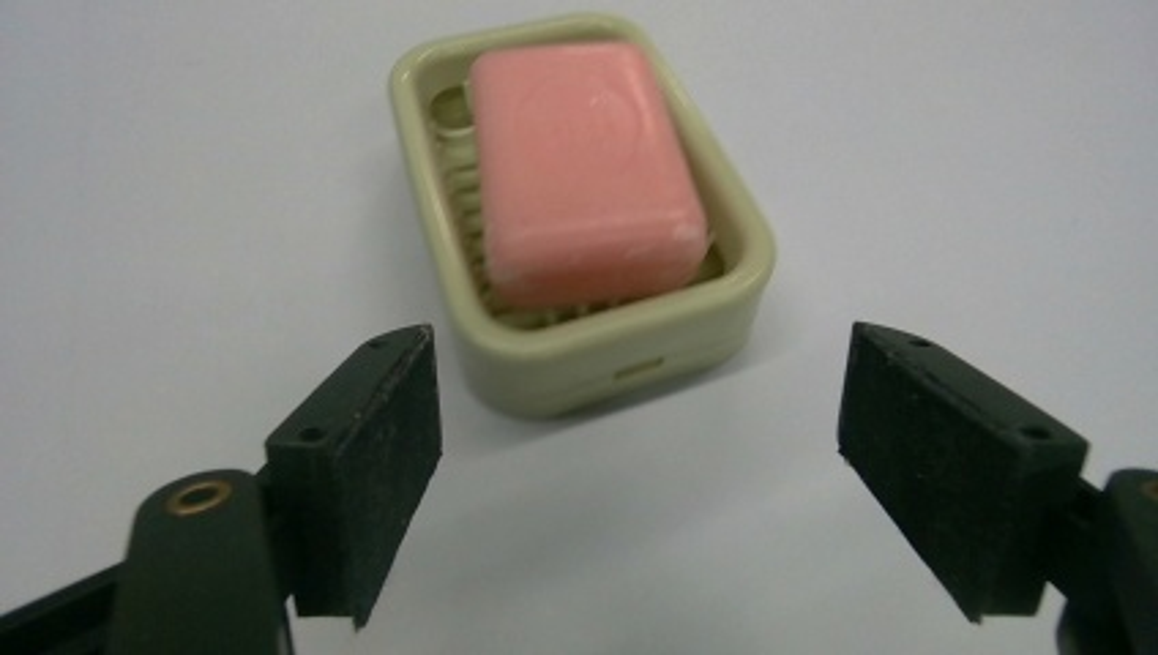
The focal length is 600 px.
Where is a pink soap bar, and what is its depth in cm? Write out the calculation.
Location: (594, 211)
Edge pixels: (481, 182), (685, 165)
Size in the image = sqrt((685 - 481)**2 + (182 - 165)**2) = 205 px
True size ~ 5.1 cm
Distance = focal length * true size / size in the image = 600 * 5.1 / 205 = 14.9 cm
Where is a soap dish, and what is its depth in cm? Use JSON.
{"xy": [553, 361], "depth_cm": 13.8}
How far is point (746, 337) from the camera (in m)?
0.165
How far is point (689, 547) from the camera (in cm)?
14.3
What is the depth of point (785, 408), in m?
0.162
